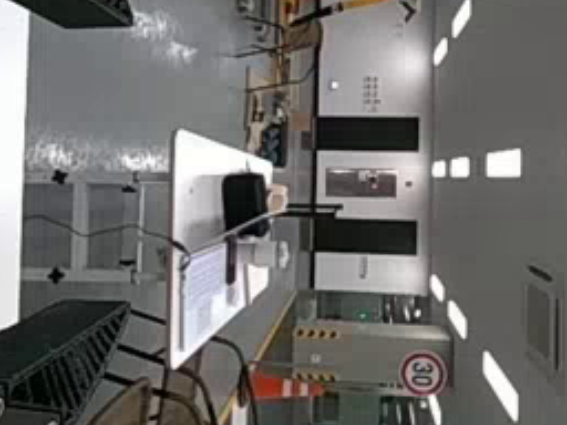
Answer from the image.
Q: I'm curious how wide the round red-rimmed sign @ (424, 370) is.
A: The true width of the round red-rimmed sign @ (424, 370) is 43.3 cm.
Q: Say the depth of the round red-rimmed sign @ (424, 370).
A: The z-distance from the camera to the round red-rimmed sign @ (424, 370) is 467.8 cm.
